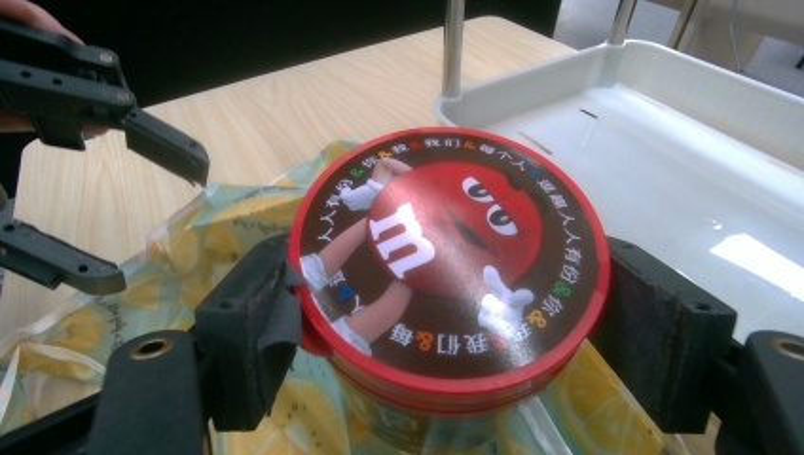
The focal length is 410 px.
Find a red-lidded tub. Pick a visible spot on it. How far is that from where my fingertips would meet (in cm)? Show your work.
Where the fingertips would meet: at (434, 251), depth ≈ 11.2 cm
Red-lidded tub: at (450, 251), depth ≈ 8.3 cm
Forward = object depth - fingertip depth = 8.3 - 11.2 = -2.9 cm
Right of the fingertips ≈ 0.1 cm
Down from the fingertips ≈ -0.2 cm
Total distance = √(forward² + right² + down²) = √((-2.9)² + 0.1² + (-0.2)²) = 2.9 cm
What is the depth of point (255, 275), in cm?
7.5
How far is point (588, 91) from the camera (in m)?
0.349
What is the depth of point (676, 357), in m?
0.069
